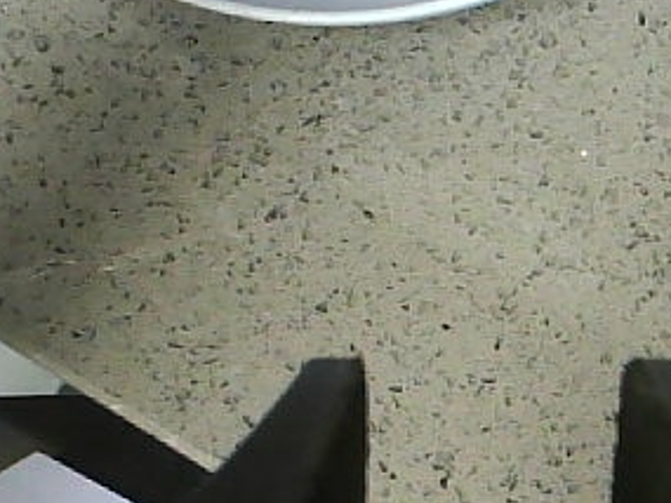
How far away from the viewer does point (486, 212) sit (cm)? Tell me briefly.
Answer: Roughly 27.0 centimeters from the viewpoint.
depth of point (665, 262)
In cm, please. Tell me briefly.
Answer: That's 25.9 centimeters.
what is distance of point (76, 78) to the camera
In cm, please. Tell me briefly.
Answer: It's about 30.0 centimeters away.
